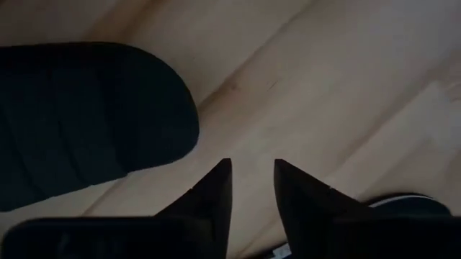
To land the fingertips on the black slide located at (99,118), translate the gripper 99 mm left, 11 mm up and 52 mm forward.
